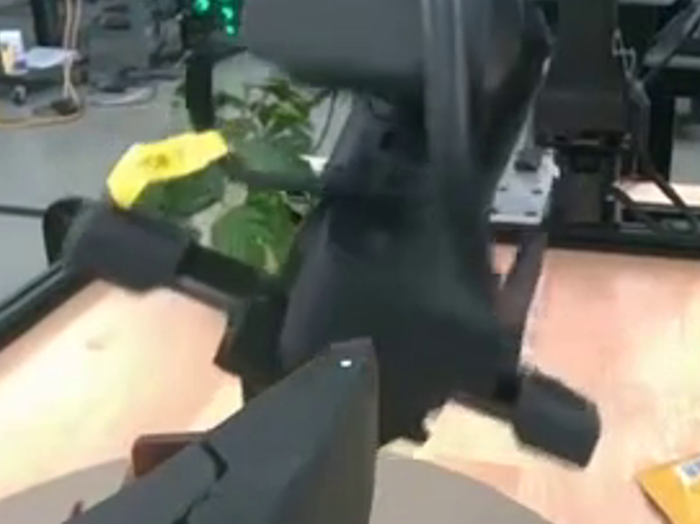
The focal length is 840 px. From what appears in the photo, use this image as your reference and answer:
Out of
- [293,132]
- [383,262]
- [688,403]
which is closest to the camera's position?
[383,262]

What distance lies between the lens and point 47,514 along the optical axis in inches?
17.13

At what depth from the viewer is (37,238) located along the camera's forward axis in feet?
9.039

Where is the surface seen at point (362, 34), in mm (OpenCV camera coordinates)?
(3, -52, 189)

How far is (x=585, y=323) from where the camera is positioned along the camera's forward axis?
0.572m

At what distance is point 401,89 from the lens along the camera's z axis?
0.635 feet

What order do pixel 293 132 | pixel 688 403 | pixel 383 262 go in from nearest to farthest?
pixel 383 262 < pixel 688 403 < pixel 293 132

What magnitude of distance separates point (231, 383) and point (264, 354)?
0.273 meters

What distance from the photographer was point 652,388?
496mm

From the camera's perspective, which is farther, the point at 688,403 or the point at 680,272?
the point at 680,272

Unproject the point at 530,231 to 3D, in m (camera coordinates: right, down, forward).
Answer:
(0.150, -0.026, 0.677)

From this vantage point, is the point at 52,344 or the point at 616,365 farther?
the point at 52,344

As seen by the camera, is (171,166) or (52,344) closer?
(171,166)

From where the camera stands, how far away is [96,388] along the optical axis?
0.535 meters

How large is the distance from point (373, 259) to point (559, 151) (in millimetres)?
491

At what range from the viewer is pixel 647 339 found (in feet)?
1.789

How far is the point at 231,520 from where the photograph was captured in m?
0.064

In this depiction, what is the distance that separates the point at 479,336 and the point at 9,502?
0.321 metres

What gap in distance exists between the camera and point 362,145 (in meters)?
0.245

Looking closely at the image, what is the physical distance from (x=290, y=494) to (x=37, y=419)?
0.475 meters

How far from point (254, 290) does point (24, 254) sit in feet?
8.321

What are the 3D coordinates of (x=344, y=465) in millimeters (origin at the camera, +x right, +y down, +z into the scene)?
(0, 21, 88)

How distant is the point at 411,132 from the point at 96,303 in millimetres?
442
